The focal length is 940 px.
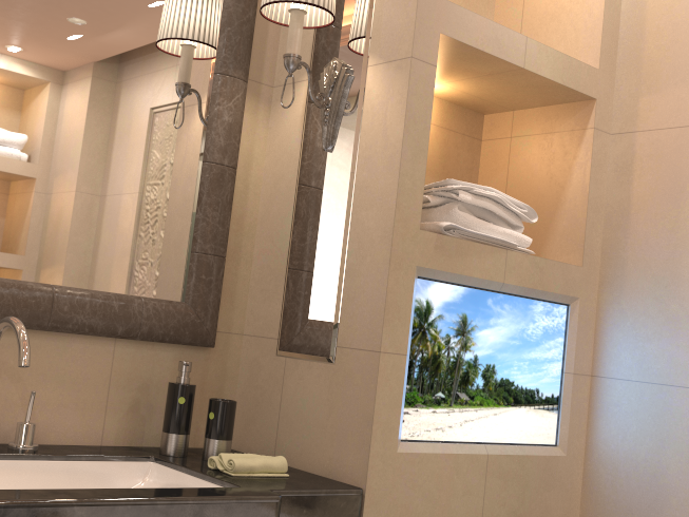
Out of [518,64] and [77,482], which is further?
[518,64]

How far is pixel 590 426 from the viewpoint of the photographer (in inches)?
96.7

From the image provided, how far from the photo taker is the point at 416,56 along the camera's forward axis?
6.69 feet

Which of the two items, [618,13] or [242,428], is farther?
[618,13]

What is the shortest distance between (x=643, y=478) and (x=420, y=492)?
62cm

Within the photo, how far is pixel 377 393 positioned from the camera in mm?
1971

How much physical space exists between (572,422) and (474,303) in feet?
1.54

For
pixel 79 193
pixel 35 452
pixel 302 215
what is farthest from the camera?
pixel 302 215

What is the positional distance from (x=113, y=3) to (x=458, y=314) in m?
1.06

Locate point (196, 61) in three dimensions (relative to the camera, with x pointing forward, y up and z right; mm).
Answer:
(2220, 473, -355)

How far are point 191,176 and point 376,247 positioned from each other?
1.64 ft

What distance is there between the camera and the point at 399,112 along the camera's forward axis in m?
2.03

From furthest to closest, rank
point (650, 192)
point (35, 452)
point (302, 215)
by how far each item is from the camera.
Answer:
point (650, 192) → point (302, 215) → point (35, 452)

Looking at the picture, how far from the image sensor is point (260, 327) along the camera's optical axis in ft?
7.53

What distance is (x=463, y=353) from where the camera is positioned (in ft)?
7.15

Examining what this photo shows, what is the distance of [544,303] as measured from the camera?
2.38 metres

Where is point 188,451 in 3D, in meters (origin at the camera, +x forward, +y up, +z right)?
(2.17, -0.45, -0.36)

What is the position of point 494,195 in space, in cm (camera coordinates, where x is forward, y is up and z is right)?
(221, 15, 35)

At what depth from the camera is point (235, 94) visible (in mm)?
2271

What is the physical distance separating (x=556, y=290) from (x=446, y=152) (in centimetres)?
53

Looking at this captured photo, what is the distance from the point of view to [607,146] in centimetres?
252

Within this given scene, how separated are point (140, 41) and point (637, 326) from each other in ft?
4.60

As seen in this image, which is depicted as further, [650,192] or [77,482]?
[650,192]
